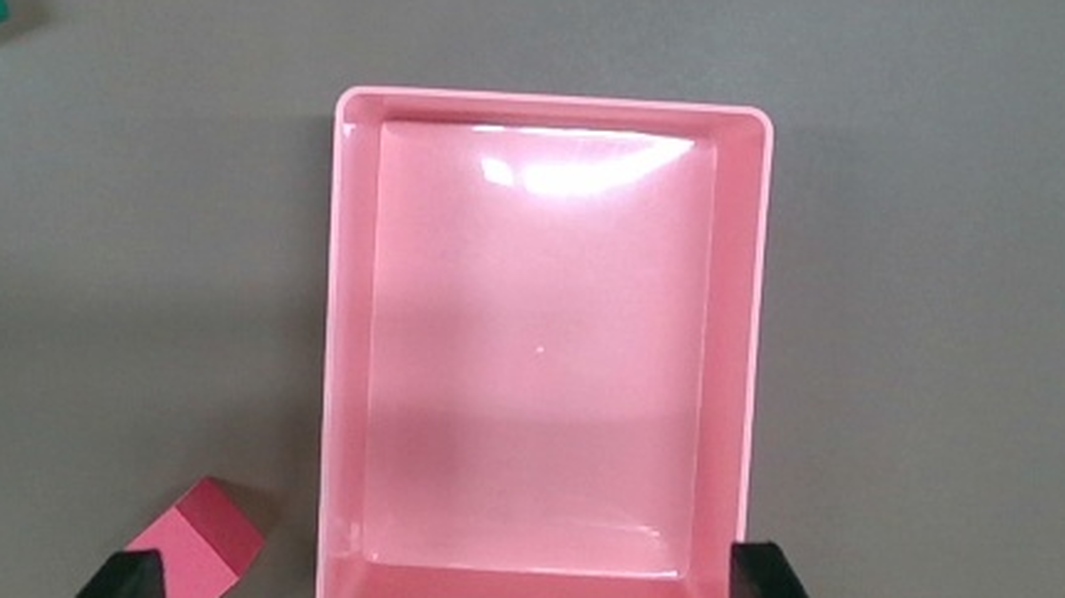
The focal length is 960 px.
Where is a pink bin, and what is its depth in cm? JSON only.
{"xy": [542, 369], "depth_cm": 62.5}
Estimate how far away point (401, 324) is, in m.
0.626
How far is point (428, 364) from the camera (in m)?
0.627
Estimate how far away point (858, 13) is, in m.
0.609
